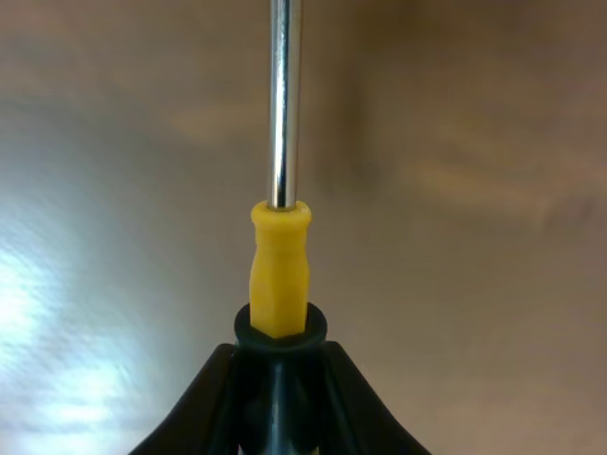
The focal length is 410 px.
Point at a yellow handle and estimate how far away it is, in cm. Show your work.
Pixel: (278, 279)
Edge pixels: (277, 337), (281, 211)
Apparent span = √((281 − 277)² + (337 − 211)²) = 126 px
Physical span ≈ 2.6 cm
Distance = focal length × physical span / apparent span = 410 × 2.6 / 126 = 8.5 cm
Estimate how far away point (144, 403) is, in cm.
21.7
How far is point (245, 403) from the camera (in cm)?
8.5
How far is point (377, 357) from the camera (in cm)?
23.0
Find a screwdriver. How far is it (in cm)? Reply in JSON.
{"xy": [281, 214], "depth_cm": 7.9}
